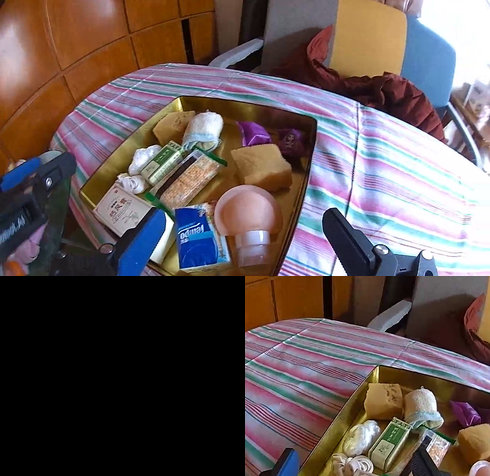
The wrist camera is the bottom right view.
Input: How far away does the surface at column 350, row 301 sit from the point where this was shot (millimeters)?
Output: About 1410 millimeters.
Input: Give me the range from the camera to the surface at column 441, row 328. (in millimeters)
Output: About 862 millimeters.
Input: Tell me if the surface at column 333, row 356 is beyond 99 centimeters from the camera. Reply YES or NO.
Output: NO.
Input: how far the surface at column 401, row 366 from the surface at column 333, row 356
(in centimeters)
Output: About 16.9 centimeters.
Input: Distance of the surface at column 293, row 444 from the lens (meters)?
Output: About 0.283 meters.
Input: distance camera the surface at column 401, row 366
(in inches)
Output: About 18.7 inches.
